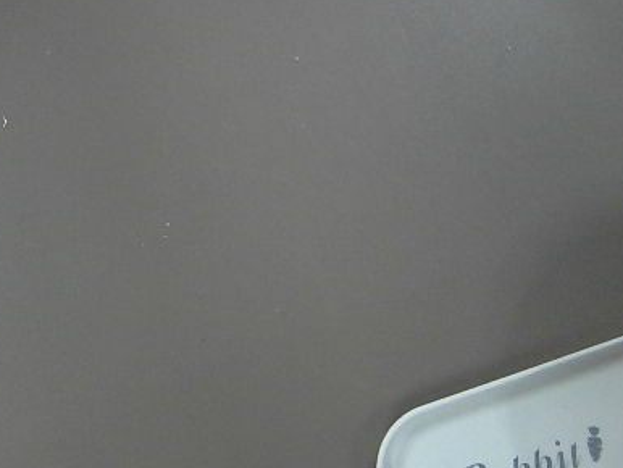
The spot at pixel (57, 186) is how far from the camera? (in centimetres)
Approximately 43.0 cm
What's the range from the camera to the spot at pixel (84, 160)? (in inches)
Approximately 17.1 in
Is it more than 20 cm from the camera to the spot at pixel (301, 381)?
Yep
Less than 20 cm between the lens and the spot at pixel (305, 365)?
Nope
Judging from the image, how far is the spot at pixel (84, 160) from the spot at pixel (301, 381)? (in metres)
Approximately 0.180 m
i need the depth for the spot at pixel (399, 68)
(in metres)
Approximately 0.453 m
